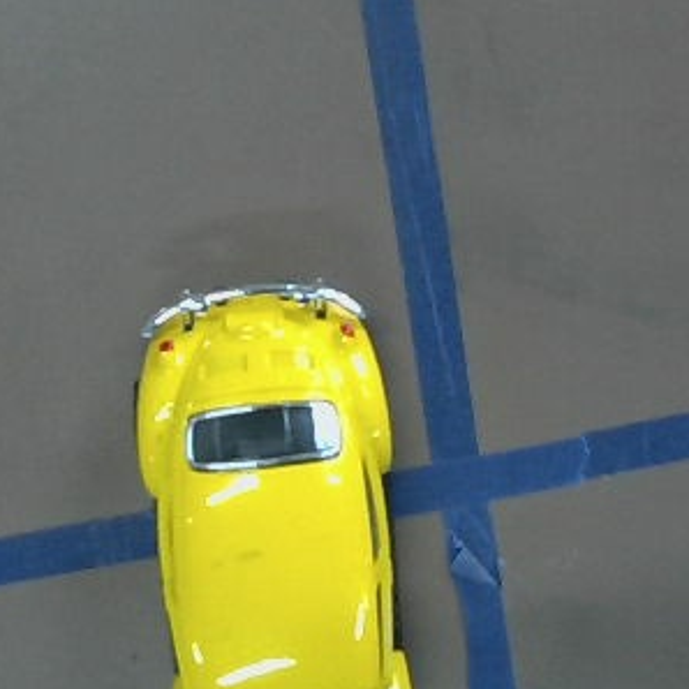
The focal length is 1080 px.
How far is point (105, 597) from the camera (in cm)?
22.1
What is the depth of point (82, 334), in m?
0.210
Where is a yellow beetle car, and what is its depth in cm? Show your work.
Pixel: (262, 410)
Edge pixels: (163, 570), (390, 545)
Size in the image = sqrt((390 - 163)**2 + (570 - 545)**2) = 228 px
Real size ~ 4.1 cm
Distance = focal length * real size / size in the image = 1080 * 4.1 / 228 = 19.4 cm
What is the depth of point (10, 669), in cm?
22.2
